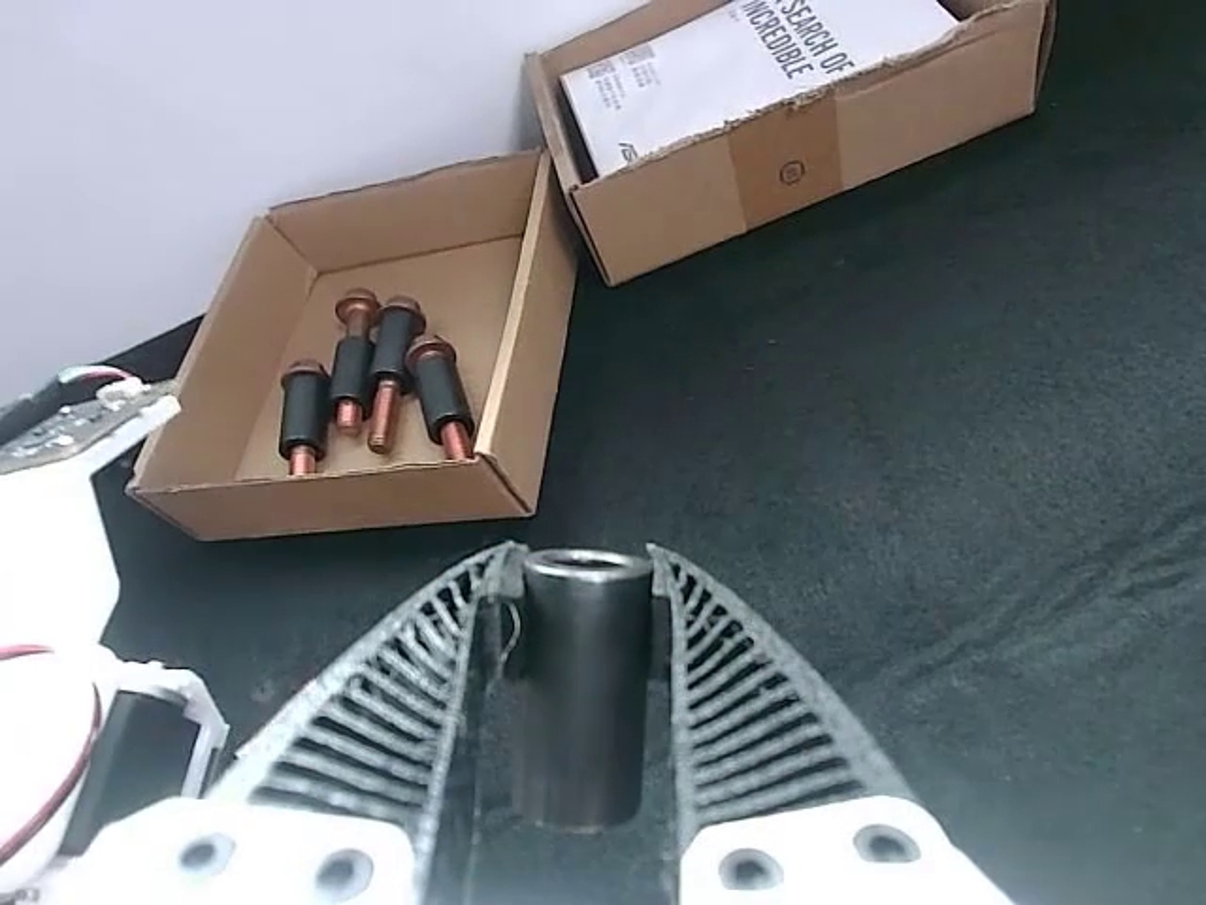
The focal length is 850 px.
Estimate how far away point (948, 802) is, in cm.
21.7
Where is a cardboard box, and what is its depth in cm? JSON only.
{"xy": [536, 285], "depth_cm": 32.6}
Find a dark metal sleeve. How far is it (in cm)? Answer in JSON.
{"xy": [586, 715], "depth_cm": 12.2}
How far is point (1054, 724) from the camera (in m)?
0.218
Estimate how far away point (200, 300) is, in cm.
45.2
